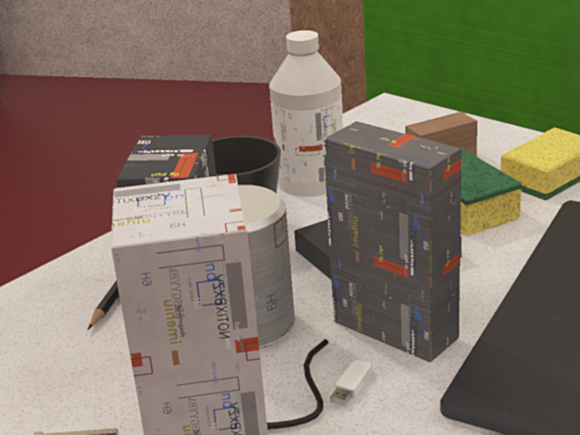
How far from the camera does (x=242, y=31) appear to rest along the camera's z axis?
3.889 metres

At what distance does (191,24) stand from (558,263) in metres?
3.252

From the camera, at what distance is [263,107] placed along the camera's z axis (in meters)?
3.743

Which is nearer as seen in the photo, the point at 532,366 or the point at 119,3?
the point at 532,366

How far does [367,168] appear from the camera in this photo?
2.331 ft

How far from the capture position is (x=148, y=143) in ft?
2.733

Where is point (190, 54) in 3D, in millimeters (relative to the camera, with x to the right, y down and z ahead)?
(-394, -646, 3997)

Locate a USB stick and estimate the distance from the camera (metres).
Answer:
(351, 381), 0.722 metres

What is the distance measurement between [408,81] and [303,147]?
1.284 meters

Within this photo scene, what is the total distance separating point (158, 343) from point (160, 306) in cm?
2.5

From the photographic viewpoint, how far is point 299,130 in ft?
3.178

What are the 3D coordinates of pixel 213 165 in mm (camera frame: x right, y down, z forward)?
(-64, -44, 847)

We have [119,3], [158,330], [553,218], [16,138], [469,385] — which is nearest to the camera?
[158,330]

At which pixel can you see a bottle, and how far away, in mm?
(304, 114), 960 mm

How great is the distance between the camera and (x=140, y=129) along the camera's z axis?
3.639 m

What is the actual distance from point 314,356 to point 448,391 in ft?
0.374

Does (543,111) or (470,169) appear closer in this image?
(470,169)

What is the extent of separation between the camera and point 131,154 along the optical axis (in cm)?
81.6

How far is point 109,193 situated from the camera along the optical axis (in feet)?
10.468
